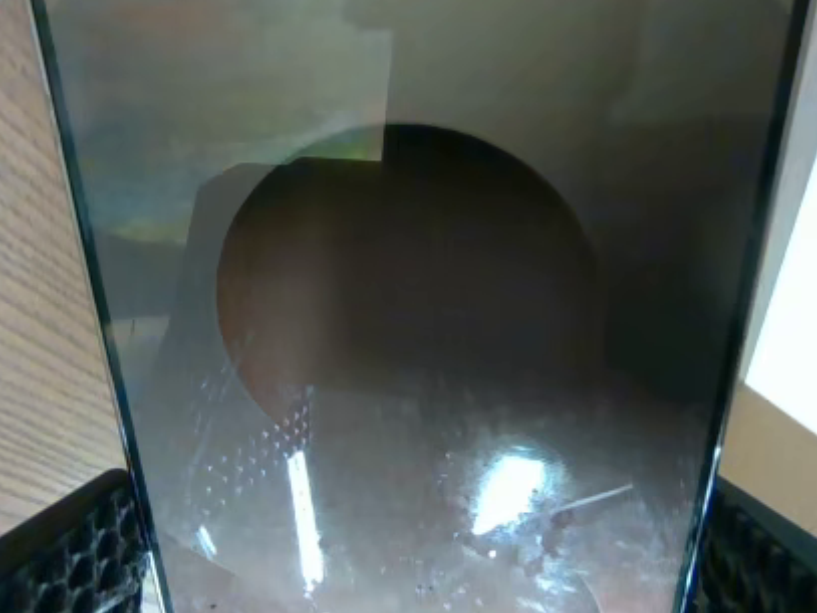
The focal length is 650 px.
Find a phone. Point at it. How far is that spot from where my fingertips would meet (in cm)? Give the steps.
Where the fingertips would meet: pixel (414, 511), depth ≈ 9.5 cm
Phone: pixel (422, 125), depth ≈ 6.8 cm
Forward = object depth - fingertip depth = 6.8 - 9.5 = -2.7 cm
Right of the fingertips ≈ 0.1 cm
Down from the fingertips ≈ -5.0 cm
Straight-line distance = √(forward² + right² + down²) = √((-2.7)² + 0.1² + (-5.0)²) = 5.7 cm
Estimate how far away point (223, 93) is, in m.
0.07
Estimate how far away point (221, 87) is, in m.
0.07
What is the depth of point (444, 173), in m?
0.07
